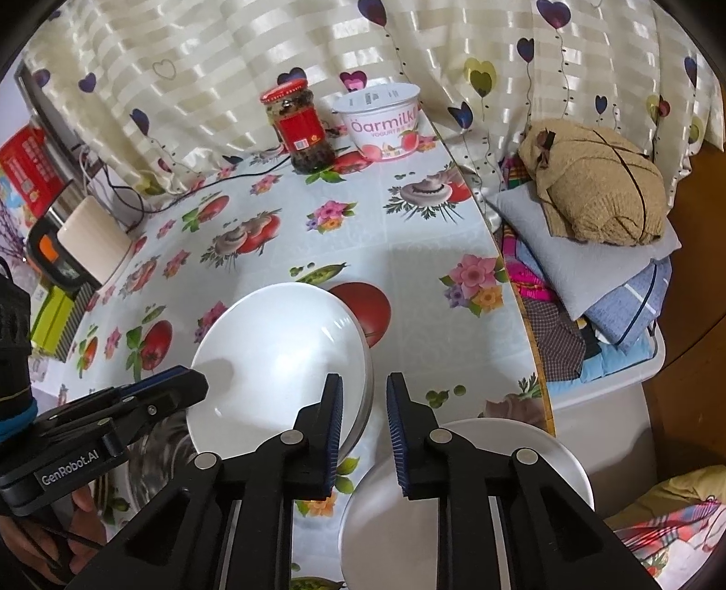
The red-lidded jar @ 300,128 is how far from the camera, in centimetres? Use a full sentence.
The red-lidded jar @ 300,128 is at a depth of 31.8 cm.
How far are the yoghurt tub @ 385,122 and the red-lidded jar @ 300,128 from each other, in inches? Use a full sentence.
The real-world distance between the yoghurt tub @ 385,122 and the red-lidded jar @ 300,128 is approximately 4.4 in.
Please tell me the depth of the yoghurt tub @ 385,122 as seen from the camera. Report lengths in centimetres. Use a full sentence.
The yoghurt tub @ 385,122 lies at roughly 29.3 cm from the camera.
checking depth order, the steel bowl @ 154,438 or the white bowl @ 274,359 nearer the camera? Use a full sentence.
Weighing the steel bowl @ 154,438 against the white bowl @ 274,359 for camera distance, the nearer is the white bowl.
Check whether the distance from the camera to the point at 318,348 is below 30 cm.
Yep.
